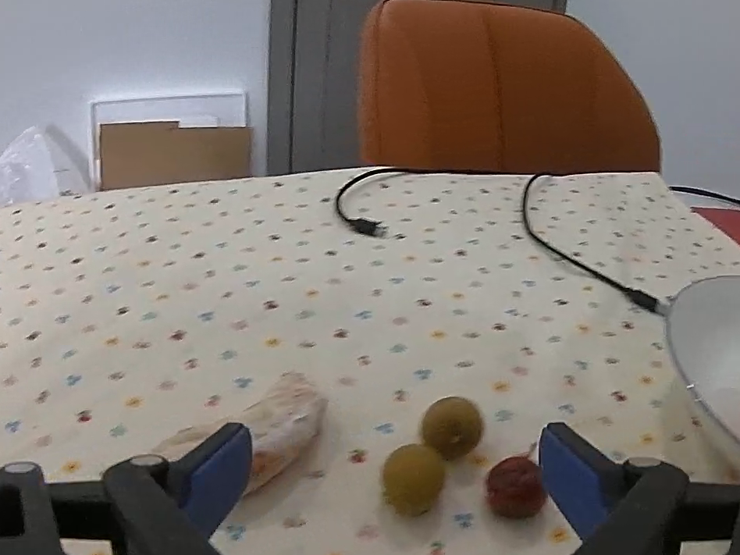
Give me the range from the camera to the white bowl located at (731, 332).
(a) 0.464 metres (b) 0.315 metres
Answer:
(b)
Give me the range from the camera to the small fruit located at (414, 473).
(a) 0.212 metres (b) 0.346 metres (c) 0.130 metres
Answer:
(a)
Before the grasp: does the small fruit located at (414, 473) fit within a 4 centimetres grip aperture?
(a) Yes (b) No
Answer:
(a)
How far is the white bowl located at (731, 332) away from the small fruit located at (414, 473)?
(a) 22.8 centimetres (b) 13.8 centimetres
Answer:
(a)
